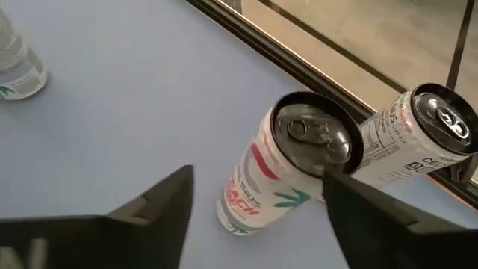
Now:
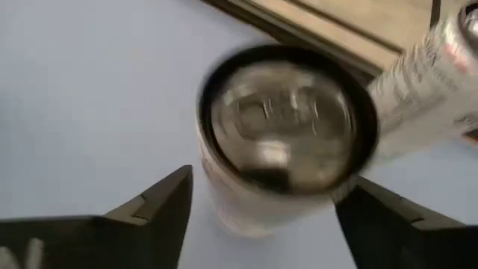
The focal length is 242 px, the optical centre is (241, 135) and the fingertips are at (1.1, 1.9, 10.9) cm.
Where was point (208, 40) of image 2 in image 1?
[243, 73]
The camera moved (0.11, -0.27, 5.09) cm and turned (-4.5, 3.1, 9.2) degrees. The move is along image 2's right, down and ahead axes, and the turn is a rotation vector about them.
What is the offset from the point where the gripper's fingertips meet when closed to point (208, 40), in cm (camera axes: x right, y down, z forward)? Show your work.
In image 1: (243, 73)
Lens distortion: small, but there's too little parallax to triangulate reliably
Estimated depth: about 27.4 cm
Right of the camera = (x - centre x) * depth / focal length = (208 - 241) * 27.4 / 242 = -3.7 cm
Down from the camera = (y - centre y) * depth / focal length = (40 - 135) * 27.4 / 242 = -10.8 cm
Offset = (right, down, depth) - fingertips = (-3.7, -10.8, 27.4) - (1.1, 1.9, 10.9) = (-4.8, -12.7, 16.5) cm
Between the fingers? no
